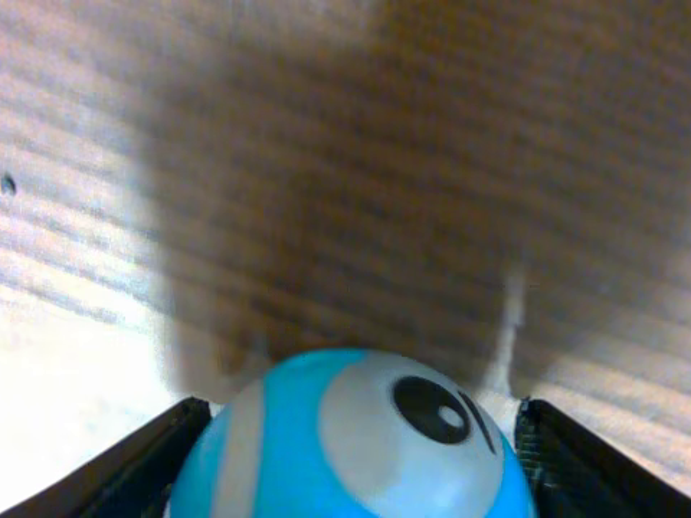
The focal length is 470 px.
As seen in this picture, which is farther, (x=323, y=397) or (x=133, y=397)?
(x=133, y=397)

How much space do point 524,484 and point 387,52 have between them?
0.075 metres

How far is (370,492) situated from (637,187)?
0.231 ft

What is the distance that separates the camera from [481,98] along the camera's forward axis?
79 millimetres

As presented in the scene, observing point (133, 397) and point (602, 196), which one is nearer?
point (602, 196)

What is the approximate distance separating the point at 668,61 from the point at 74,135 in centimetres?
10.3

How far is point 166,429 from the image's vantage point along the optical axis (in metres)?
0.078

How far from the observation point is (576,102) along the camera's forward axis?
0.257 feet

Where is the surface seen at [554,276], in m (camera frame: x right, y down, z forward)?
(0.041, 0.004, 0.091)

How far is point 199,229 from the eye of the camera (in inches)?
3.53

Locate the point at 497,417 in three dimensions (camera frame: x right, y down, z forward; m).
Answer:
(0.035, 0.036, 0.105)

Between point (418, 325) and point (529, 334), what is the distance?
0.023 m

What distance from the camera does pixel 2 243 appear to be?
92 mm

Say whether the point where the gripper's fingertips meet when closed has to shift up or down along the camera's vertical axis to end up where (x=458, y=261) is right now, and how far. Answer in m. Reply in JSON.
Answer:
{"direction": "up", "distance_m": 0.033}

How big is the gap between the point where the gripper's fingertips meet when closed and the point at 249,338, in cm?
2.8

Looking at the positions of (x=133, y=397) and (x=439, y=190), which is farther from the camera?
(x=133, y=397)

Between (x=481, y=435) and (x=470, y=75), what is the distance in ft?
0.195

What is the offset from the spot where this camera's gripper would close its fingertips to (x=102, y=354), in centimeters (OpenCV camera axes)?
(-5.4, -1.3, 0.7)

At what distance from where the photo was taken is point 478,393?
10.3 cm

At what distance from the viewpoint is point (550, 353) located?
0.321 ft

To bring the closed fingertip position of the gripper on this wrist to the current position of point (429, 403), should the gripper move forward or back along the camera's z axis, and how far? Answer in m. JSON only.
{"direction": "back", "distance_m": 0.020}

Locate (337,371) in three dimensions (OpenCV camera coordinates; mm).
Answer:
(-1, 19, 78)

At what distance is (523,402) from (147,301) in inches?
3.12

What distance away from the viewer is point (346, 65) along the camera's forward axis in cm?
7.8

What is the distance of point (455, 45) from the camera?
7.6 cm
